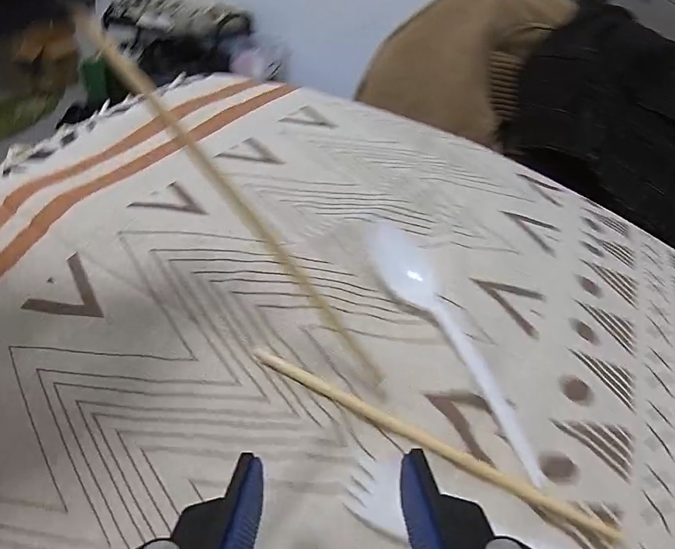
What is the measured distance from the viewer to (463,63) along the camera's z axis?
43.7 cm

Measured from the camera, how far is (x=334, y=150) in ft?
1.152

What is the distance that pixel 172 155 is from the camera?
0.312 metres

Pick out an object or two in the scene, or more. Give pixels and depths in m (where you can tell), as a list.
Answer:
- wooden chopstick (210, 170)
- white plastic spoon (433, 304): 0.235 m
- tablecloth (36, 367): 0.180 m
- white plastic fork (379, 507): 0.163 m

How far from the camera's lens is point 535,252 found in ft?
0.965

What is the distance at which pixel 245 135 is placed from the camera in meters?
0.349

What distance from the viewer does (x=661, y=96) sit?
0.392 meters

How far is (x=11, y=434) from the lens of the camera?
6.10 inches

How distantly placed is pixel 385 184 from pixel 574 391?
181 millimetres

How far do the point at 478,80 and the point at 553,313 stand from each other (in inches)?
11.33

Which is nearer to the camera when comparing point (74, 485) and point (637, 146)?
point (74, 485)

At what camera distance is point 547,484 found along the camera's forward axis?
17.7cm

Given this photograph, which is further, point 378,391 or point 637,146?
point 637,146

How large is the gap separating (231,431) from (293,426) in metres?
0.025

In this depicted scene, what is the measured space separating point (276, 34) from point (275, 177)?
1608 millimetres

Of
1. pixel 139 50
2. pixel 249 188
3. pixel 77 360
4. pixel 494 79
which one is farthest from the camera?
pixel 139 50

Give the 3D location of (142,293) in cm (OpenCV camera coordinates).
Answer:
(-9.4, 0.7, 21.8)

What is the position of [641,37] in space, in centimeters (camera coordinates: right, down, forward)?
(32.8, -27.3, 39.7)
